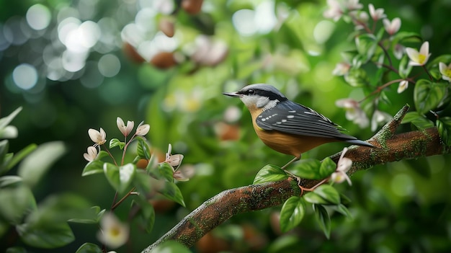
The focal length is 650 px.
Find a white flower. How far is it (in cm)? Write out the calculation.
Location: (342, 169)
Opposite edges: (338, 183), (346, 148)
Size in the image = √((346 - 338)² + (183 - 148)²) = 36 px
Actual size ≈ 2.9 cm
Depth = focal length · actual size / size in the image = 650 · 2.9 / 36 = 52.4 cm
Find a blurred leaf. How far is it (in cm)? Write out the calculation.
Location: (46, 235)
Opposite edges: (17, 232), (74, 236)
Size in the image = √((74 - 17)² + (236 - 232)²) = 57 px
Actual size ≈ 4.2 cm
Depth = focal length · actual size / size in the image = 650 · 4.2 / 57 = 47.9 cm
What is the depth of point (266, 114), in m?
0.559
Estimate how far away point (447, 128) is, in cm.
61.1
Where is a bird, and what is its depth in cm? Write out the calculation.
Location: (289, 122)
Opposite edges: (224, 92), (374, 147)
Size in the image = √((374 - 224)² + (147 - 92)²) = 160 px
Actual size ≈ 13.6 cm
Depth = focal length · actual size / size in the image = 650 · 13.6 / 160 = 55.2 cm
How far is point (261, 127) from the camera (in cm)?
55.5
